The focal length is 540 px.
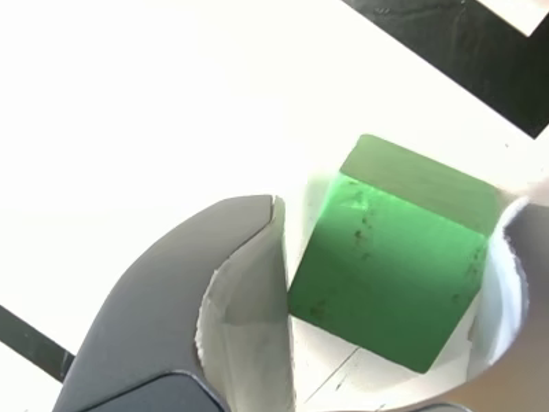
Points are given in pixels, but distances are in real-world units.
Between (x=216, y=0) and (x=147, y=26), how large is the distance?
23 millimetres

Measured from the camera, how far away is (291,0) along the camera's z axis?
0.146 metres

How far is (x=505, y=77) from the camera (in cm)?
13.7

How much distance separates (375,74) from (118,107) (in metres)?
0.081

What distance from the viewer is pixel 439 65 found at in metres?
0.141

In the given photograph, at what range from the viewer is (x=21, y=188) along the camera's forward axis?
19.6 centimetres

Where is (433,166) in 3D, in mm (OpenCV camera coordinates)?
(42, -10, 141)

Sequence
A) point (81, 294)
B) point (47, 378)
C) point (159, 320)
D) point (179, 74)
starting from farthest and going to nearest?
point (47, 378), point (81, 294), point (179, 74), point (159, 320)

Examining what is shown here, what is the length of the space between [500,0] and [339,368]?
0.401ft

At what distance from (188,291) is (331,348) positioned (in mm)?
107

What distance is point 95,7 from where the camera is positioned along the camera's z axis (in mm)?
163

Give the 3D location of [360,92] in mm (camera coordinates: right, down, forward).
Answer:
(24, -31, 149)

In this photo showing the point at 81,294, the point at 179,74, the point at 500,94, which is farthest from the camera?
the point at 81,294

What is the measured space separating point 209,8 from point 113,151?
0.187 feet

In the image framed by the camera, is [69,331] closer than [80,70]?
No

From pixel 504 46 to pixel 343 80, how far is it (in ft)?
0.135

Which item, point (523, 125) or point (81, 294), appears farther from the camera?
point (81, 294)

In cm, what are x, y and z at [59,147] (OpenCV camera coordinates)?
(-7.3, -2.0, 18.5)

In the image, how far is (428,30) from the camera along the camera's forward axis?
0.456ft

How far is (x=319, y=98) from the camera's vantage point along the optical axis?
0.153m

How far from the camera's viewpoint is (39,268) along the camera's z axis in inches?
8.20

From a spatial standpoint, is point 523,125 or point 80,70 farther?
point 80,70

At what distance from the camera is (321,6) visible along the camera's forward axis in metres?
0.144
